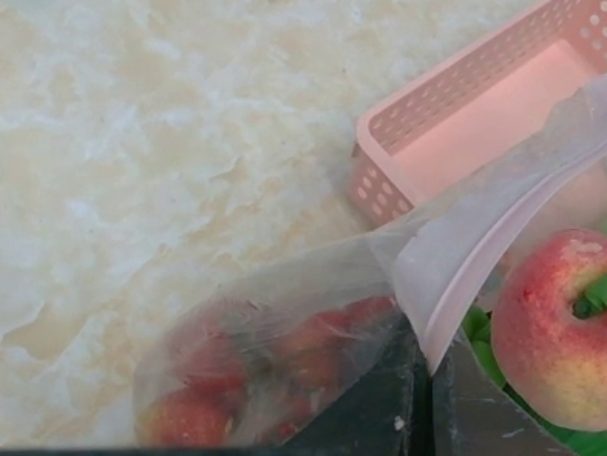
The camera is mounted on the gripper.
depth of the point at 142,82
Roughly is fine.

~48 centimetres

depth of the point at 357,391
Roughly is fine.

~10 centimetres

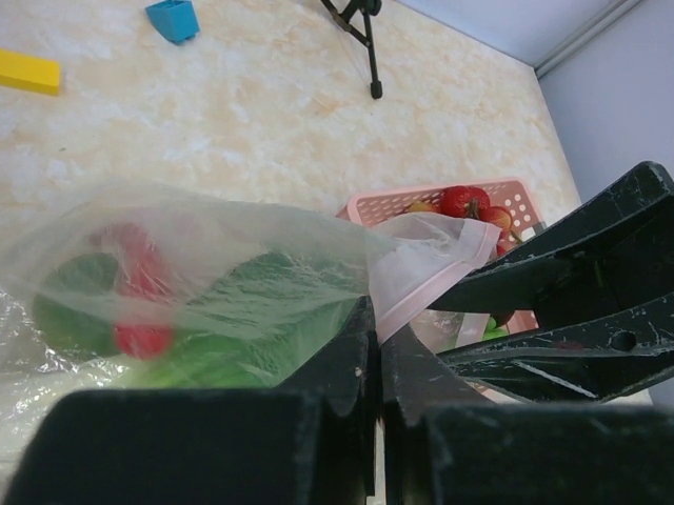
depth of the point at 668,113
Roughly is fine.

~73 centimetres

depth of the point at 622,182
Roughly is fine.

~19 centimetres

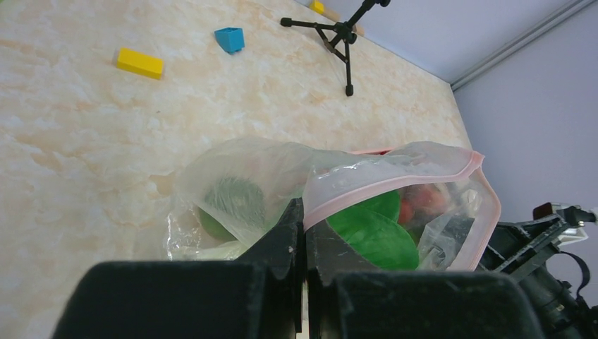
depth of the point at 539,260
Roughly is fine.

~31 centimetres

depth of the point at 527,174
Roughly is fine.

~77 centimetres

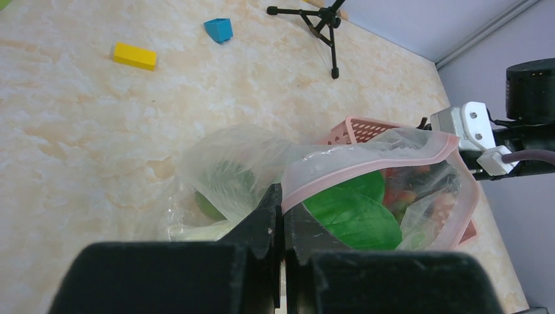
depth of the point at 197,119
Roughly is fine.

~40 centimetres

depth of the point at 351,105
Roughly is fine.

~59 centimetres

